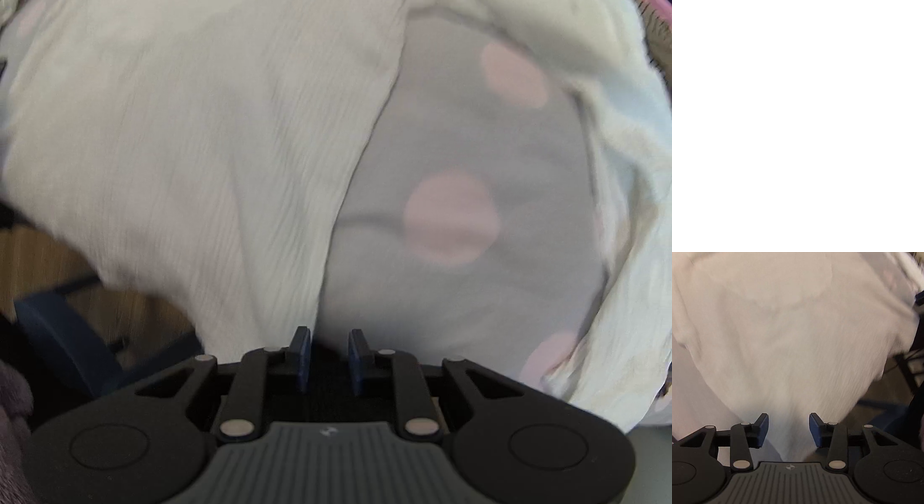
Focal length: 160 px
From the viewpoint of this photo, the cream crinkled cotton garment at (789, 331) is 239 mm away.
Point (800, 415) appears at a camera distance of 234 mm.
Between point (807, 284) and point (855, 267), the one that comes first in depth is point (807, 284).
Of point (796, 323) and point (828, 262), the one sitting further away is point (828, 262).
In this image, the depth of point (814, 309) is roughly 260 mm.
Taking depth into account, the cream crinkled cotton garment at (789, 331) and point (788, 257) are 174 mm apart.
